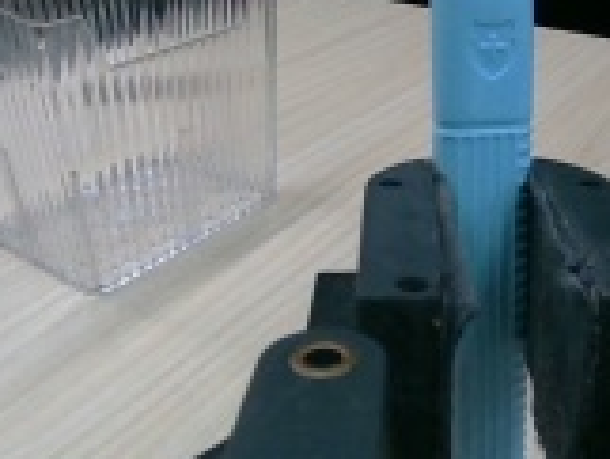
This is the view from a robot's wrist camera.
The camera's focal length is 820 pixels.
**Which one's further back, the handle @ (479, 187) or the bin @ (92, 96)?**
The bin.

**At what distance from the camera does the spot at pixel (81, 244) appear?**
Approximately 31 cm.

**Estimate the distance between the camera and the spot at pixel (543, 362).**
Approximately 9 cm.

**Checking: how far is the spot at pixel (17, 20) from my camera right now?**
Approximately 26 cm.

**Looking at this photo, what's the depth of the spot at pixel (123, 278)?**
Approximately 32 cm.

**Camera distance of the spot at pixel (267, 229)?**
Approximately 35 cm.

